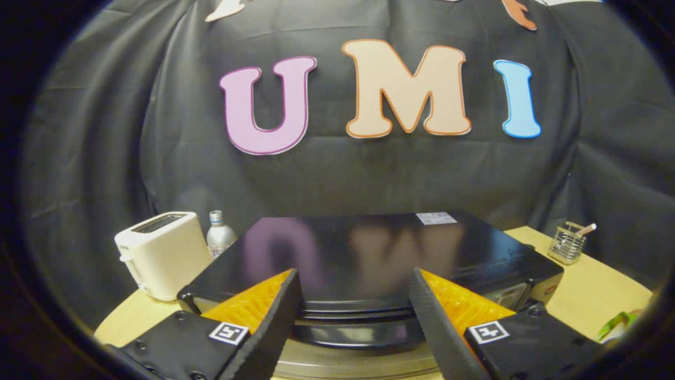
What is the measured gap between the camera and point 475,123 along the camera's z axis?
54.3cm

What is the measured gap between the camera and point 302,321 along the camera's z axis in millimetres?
128

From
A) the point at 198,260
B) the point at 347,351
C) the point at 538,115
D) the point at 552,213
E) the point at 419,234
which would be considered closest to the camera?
the point at 347,351

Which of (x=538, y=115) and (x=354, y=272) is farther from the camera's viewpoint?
(x=538, y=115)

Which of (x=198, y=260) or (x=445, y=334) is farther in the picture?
(x=198, y=260)

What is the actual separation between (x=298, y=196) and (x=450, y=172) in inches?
17.19

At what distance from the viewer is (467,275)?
0.490 ft

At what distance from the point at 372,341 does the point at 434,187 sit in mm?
560

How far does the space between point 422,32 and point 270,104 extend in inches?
20.15

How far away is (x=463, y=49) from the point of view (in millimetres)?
485

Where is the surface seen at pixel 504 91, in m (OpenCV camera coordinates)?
(0.509, -0.356, 0.506)

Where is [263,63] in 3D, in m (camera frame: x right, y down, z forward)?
(-0.227, -0.420, 0.546)

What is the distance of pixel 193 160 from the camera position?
63.0 centimetres

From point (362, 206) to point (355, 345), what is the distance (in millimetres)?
526

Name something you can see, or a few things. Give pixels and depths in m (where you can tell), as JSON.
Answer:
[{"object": "wire basket", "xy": [567, 242]}, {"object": "pale wooden worktop", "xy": [581, 304]}, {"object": "toaster oven", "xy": [365, 255], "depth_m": 0.205}, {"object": "curved metallic band", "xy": [358, 359]}, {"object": "small silver bottle", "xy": [219, 232], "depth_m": 0.376}, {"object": "white slot toaster", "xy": [162, 254]}]

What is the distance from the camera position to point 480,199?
1.949 ft

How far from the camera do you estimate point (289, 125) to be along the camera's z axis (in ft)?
1.93

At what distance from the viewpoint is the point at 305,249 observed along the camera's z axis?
223 mm
